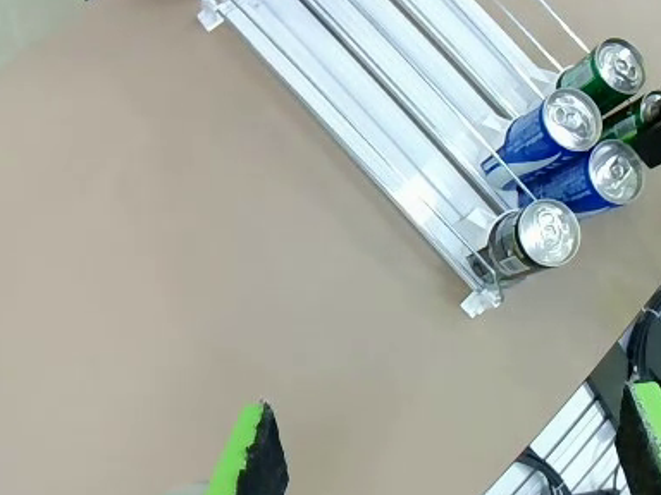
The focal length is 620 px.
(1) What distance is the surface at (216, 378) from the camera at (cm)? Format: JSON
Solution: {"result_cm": 51.7}
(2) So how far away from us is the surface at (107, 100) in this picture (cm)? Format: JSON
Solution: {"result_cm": 53.7}
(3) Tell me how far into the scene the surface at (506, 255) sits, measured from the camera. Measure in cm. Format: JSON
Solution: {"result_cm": 46.7}
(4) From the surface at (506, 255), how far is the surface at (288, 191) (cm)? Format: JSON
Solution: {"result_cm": 19.9}
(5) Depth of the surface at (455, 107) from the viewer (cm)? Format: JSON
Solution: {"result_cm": 57.6}
